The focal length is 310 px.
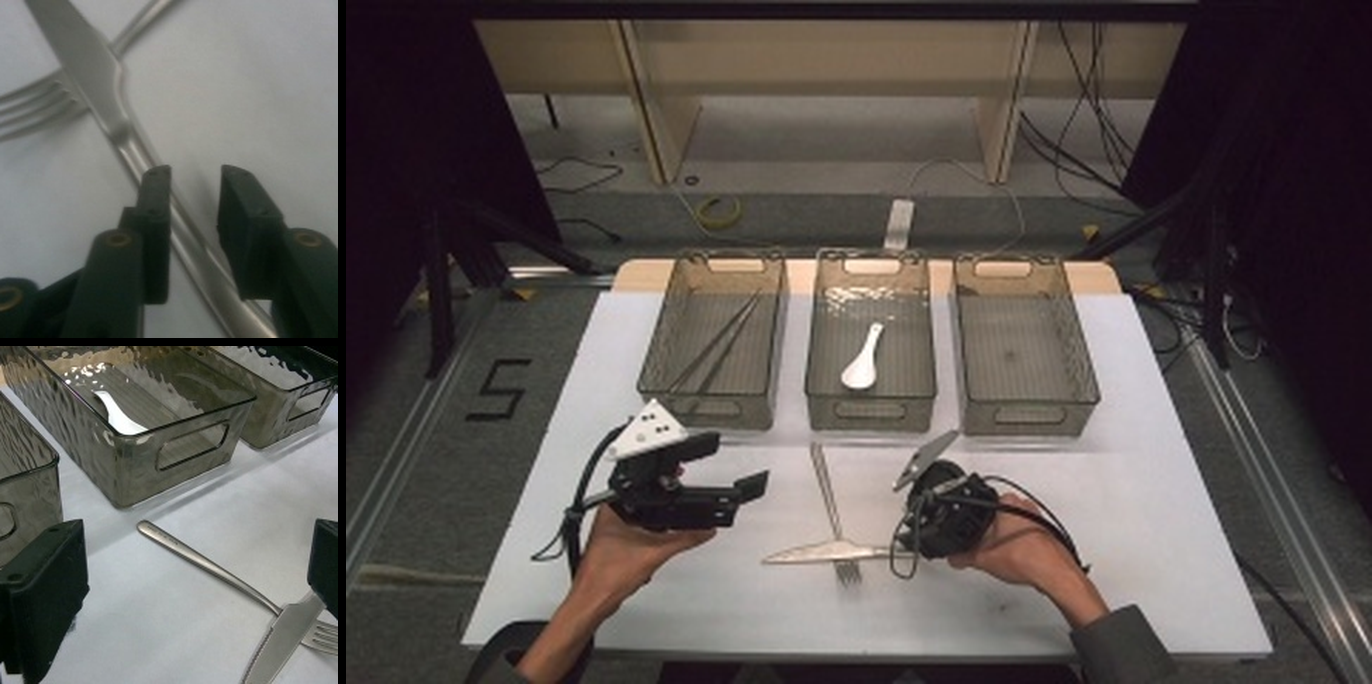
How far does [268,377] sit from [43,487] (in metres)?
0.416

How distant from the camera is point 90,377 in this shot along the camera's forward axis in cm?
41.4

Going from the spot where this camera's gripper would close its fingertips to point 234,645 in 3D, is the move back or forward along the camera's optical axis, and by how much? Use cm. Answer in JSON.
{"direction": "forward", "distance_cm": 9.1}

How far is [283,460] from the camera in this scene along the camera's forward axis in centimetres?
36.0

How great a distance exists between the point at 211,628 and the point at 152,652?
4.4cm

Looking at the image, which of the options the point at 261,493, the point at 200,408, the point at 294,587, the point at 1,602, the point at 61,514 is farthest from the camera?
the point at 200,408

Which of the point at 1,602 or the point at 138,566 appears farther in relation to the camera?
the point at 138,566

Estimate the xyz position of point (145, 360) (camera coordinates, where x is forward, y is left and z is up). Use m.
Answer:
(0.388, 0.029, 0.196)

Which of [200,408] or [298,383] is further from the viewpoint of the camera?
[298,383]

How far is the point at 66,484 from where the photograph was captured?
0.908 feet

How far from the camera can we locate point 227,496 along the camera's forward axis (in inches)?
11.92

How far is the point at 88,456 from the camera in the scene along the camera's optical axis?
26.7 cm

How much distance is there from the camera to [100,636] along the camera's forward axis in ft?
0.639

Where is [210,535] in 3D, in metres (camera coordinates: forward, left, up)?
(0.265, -0.036, -0.018)

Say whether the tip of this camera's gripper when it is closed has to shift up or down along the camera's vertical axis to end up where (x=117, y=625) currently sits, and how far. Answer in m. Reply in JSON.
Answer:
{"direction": "down", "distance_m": 0.065}

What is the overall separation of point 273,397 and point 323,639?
234 millimetres

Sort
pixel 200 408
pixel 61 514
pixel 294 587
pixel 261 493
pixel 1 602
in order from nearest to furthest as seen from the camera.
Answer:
pixel 1 602 < pixel 61 514 < pixel 294 587 < pixel 261 493 < pixel 200 408

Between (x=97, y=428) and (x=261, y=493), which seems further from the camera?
(x=261, y=493)

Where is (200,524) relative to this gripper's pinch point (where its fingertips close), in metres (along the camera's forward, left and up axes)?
(0.158, -0.017, -0.001)

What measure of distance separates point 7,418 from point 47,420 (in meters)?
0.081

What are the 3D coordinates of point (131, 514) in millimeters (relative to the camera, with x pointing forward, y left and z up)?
(267, 32, 1)

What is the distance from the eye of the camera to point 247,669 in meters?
0.196

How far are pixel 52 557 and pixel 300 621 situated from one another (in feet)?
0.673

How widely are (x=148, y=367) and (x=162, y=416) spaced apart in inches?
2.79

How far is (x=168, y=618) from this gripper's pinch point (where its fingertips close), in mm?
116

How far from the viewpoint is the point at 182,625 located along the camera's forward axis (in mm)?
208

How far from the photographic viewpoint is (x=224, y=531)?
0.889 ft
